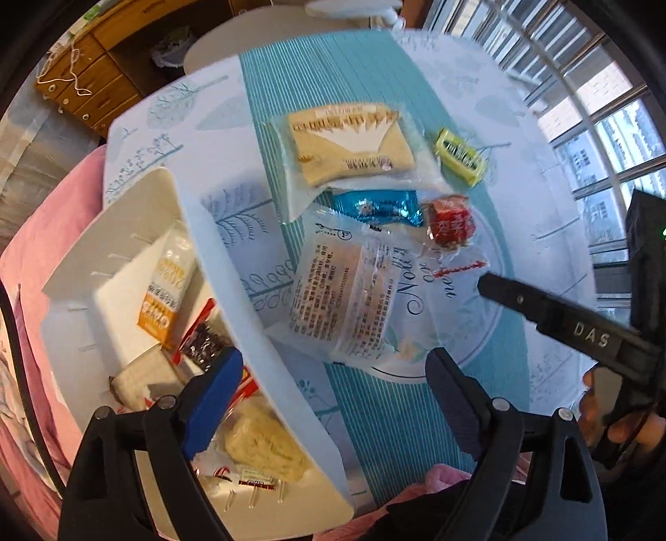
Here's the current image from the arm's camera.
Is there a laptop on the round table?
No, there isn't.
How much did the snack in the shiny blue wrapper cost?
The photo doesn't show a price, so I can't tell what it cost.
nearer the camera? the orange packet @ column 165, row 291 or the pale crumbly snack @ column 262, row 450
The pale crumbly snack is nearer.
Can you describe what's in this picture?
A black gripper is held over a table with a patterned cloth, where several wrapped snacks lie beside a white bin holding more packets, with a wooden desk and a barred window in the background.
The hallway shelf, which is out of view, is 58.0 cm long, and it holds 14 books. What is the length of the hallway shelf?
The hallway shelf is 58.0 cm long.
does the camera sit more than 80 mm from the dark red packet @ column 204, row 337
Yes
